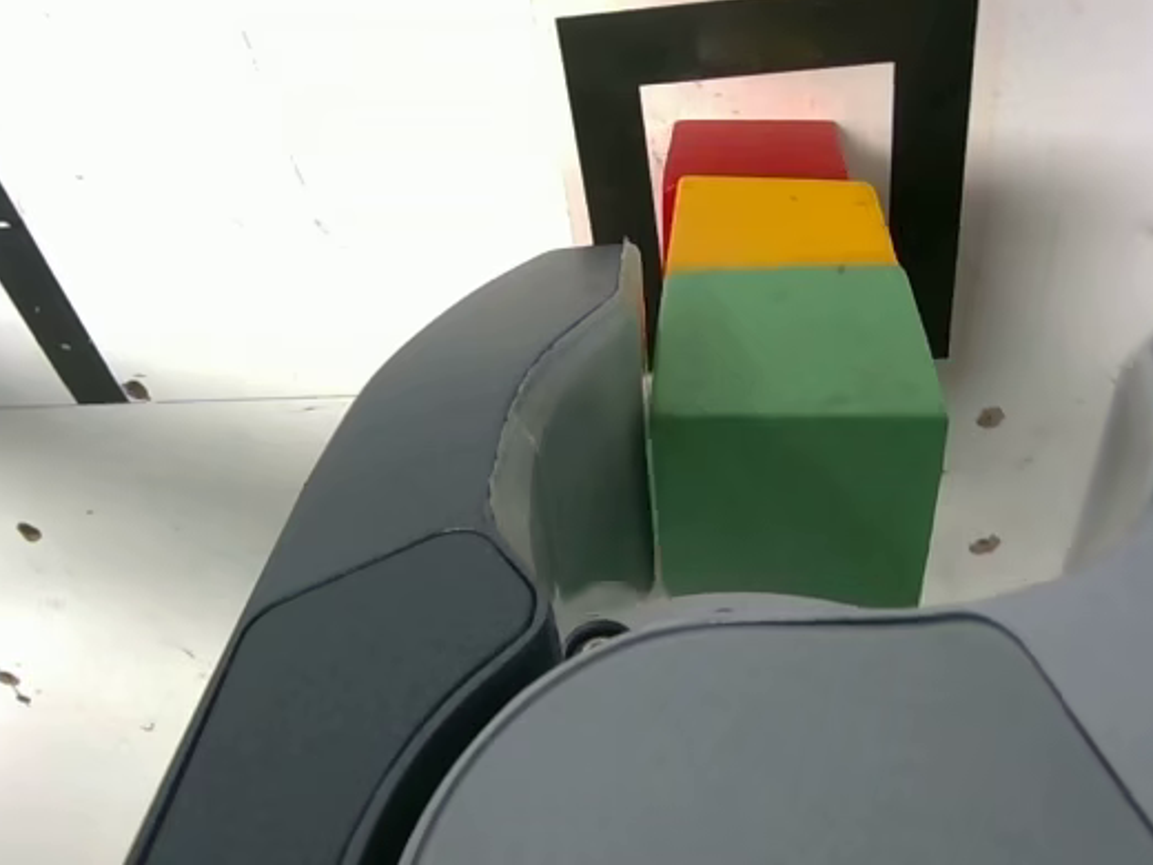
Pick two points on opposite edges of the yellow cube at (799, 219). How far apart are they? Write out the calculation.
Physical size ~ 3.8 cm
Edges: (675, 224), (884, 217)
Size in the image = sqrt((884 - 675)**2 + (224 - 217)**2) = 209 px
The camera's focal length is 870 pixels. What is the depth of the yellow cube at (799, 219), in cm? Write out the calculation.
Distance from the camera = focal length * physical size / size in the image = 870 * 3.8 / 209 = 15.8 cm
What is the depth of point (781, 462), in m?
0.116
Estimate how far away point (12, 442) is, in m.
0.309
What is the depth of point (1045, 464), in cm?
26.7
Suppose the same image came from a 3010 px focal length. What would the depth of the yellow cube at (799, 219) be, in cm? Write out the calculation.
Distance from the camera = focal length * physical size / size in the image = 3010 * 3.8 / 209 = 54.7 cm
